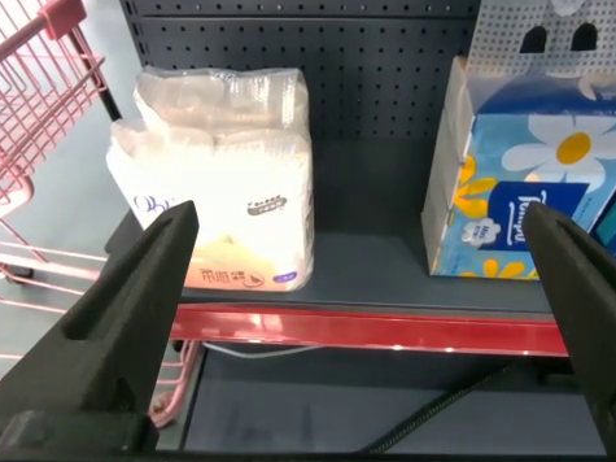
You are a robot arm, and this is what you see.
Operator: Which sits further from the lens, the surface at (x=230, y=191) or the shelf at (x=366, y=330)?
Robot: the shelf at (x=366, y=330)
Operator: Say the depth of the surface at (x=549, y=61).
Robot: 0.296 m
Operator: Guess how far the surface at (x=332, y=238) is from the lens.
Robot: 0.457 m
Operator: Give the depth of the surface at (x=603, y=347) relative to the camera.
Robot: 0.087 m
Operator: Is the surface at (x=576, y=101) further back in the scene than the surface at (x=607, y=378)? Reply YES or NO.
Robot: YES
